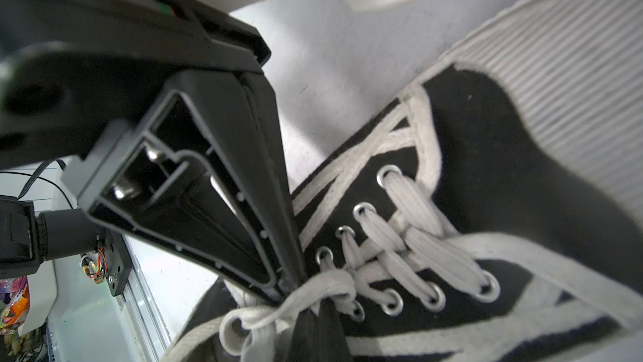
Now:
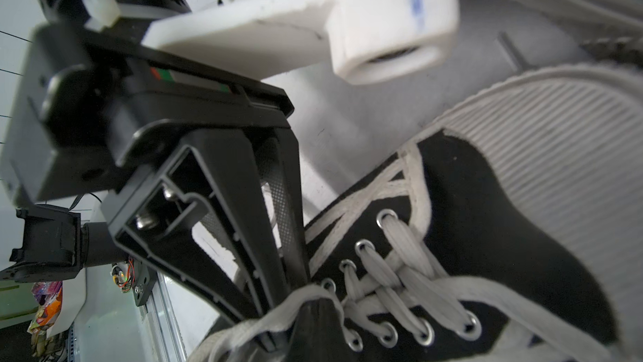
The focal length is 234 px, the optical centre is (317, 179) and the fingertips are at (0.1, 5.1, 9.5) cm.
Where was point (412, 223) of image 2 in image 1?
[419, 178]
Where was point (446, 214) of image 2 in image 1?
[456, 166]
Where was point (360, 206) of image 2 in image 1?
[357, 164]
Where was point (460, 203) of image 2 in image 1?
[473, 151]
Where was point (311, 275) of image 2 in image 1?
[303, 248]
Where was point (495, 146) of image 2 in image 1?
[521, 76]
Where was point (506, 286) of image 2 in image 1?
[529, 240]
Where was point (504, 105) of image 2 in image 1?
[534, 22]
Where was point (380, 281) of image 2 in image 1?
[382, 246]
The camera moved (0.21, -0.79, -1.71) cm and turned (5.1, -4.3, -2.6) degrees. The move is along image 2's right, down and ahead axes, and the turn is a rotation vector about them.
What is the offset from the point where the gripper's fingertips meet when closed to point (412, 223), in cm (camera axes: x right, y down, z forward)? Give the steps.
Same point in image 1: (419, 178)
Lens distortion: small
Without the rotation = (419, 178) rotated by (-5.1, 4.3, 2.6) degrees = (441, 204)
Parallax in x = 441 - 412 = 29 px
Pixels from centre = 441 - 317 = 124 px
Depth = (focal length * move right - pixels from centre * move ahead) / parallax = (234 * 0.21 - 124 * (-1.71)) / 29 = (49.14 - (-212.04)) / 29 = 261.18 / 29 = 9.0 cm
Right of the camera = (x - centre x) * depth / focal length = (412 - 317) * 9.0 / 234 = 3.7 cm
Down from the camera = (y - centre y) * depth / focal length = (223 - 179) * 9.0 / 234 = 1.7 cm
Offset = (right, down, depth) - fingertips = (3.7, 1.7, 9.0) - (0.1, 5.1, 9.5) = (3.6, -3.4, -0.5) cm
Between the fingers? no
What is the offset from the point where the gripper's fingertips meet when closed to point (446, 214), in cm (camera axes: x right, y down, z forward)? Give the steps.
Same point in image 1: (456, 166)
Lens distortion: small
Without the rotation = (456, 166) rotated by (-5.1, 4.3, 2.6) degrees = (481, 194)
Parallax in x = 481 - 446 = 35 px
Pixels from centre = 481 - 317 = 164 px
Depth = (focal length * move right - pixels from centre * move ahead) / parallax = (234 * 0.21 - 164 * (-1.71)) / 35 = (49.14 - (-280.44)) / 35 = 329.58 / 35 = 9.4 cm
Right of the camera = (x - centre x) * depth / focal length = (446 - 317) * 9.4 / 234 = 5.2 cm
Down from the camera = (y - centre y) * depth / focal length = (214 - 179) * 9.4 / 234 = 1.4 cm
Offset = (right, down, depth) - fingertips = (5.2, 1.4, 9.4) - (0.1, 5.1, 9.5) = (5.1, -3.7, -0.1) cm
Between the fingers? no
